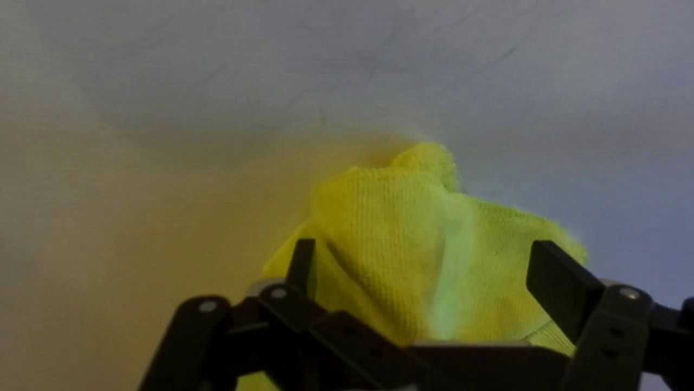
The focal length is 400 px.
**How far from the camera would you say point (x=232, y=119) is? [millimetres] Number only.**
195

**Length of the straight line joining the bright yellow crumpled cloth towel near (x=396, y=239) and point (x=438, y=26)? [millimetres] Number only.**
97

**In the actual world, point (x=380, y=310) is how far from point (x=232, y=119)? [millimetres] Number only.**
115

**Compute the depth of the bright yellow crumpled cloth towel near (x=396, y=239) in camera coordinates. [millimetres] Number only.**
159

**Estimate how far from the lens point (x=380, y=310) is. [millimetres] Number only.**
157

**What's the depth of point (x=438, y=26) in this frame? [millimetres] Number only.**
177

